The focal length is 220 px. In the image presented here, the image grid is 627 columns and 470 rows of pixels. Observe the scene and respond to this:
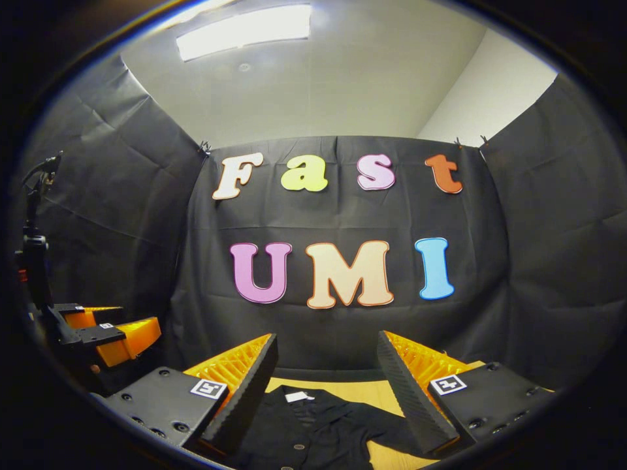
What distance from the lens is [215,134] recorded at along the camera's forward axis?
7.472 feet

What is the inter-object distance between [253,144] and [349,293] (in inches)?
44.46

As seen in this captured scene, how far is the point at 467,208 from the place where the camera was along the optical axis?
875 millimetres

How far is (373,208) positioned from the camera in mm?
964

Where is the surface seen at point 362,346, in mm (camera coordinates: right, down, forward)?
(200, 518, 756)

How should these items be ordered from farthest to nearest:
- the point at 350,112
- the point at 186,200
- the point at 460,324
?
the point at 350,112, the point at 186,200, the point at 460,324

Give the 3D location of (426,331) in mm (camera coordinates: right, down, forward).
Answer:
(478, 454, 731)

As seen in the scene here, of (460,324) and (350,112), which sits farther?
(350,112)

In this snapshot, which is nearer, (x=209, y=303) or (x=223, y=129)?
(x=209, y=303)

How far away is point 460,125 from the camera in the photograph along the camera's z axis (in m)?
1.46

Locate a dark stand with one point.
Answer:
[36, 254]

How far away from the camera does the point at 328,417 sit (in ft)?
1.25

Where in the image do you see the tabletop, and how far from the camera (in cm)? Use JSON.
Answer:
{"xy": [379, 395], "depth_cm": 49.1}

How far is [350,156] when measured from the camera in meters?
1.10

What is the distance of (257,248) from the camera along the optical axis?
0.96 metres

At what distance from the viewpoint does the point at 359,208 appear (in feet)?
3.20

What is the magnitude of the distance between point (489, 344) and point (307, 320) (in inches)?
35.83

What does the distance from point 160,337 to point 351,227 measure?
1.09 meters

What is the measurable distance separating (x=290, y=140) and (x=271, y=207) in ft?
1.80
